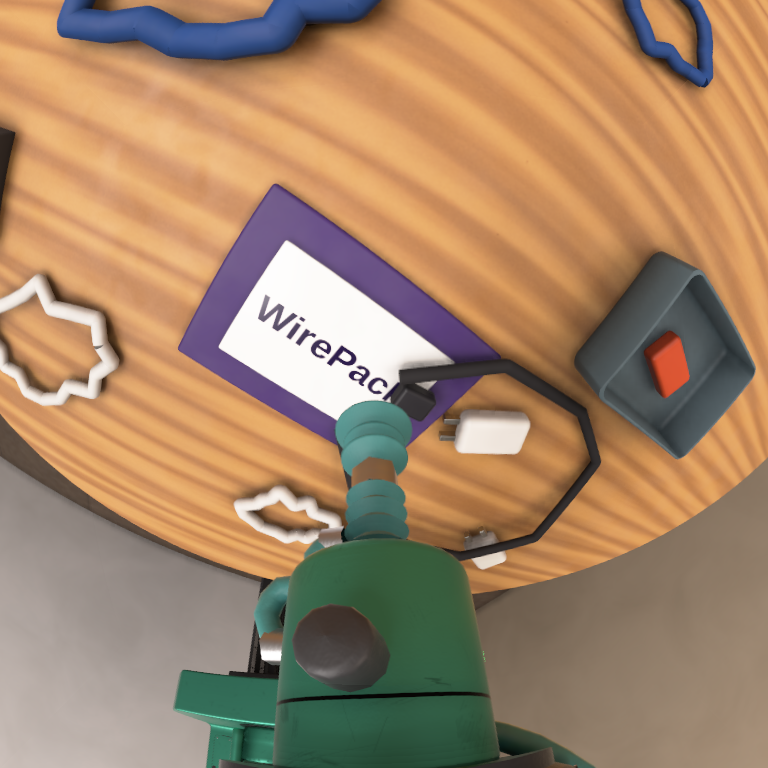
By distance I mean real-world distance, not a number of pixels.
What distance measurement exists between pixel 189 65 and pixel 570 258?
0.843 ft

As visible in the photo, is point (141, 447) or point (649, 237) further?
point (141, 447)

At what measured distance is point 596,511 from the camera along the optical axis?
364 millimetres

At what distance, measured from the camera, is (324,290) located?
0.216 meters

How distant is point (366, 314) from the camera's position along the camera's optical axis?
0.225 metres

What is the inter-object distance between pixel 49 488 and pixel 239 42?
2.190 metres

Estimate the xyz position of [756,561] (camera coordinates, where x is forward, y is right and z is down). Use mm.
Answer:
(833, 1388, 662)

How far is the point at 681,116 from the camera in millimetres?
155

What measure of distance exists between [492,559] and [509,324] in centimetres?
26.0

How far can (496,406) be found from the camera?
0.906 ft

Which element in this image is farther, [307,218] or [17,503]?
[17,503]

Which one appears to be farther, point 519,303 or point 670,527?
point 670,527

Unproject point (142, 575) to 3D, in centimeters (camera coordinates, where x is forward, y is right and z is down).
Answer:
(142.0, -115.2, 91.4)

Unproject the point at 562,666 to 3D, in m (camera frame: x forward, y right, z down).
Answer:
(1.357, 0.860, 1.361)

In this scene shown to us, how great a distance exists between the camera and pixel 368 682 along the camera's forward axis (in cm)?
4.3

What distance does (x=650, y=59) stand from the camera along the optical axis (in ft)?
0.447

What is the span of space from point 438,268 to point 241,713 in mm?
714

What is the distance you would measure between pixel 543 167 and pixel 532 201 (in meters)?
0.022

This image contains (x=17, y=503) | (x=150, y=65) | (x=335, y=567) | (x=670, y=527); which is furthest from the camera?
(x=17, y=503)

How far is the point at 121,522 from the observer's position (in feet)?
4.949

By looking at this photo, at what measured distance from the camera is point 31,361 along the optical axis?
0.234 m

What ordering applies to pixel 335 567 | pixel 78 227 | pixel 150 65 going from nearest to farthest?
pixel 335 567 → pixel 150 65 → pixel 78 227

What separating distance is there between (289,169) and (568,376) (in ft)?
0.768
